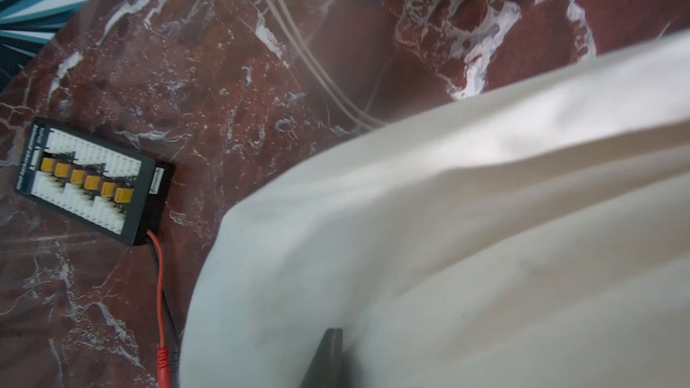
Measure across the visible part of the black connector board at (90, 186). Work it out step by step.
Actual size: about 6.6 cm
Edge pixels: (78, 220), (106, 142)
Size in pixels = sqrt((106 - 78)^2 + (220 - 142)^2) = 83 px
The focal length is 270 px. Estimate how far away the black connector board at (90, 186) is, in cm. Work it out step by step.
Distance from the camera = focal length * actual size / size in pixels = 270 * 6.6 / 83 = 21.5 cm
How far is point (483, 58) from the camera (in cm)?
18.6
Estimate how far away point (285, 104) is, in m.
0.213
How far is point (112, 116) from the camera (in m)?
0.248
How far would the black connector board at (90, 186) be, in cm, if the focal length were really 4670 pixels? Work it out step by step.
Distance from the camera = focal length * actual size / size in pixels = 4670 * 6.6 / 83 = 371.3 cm
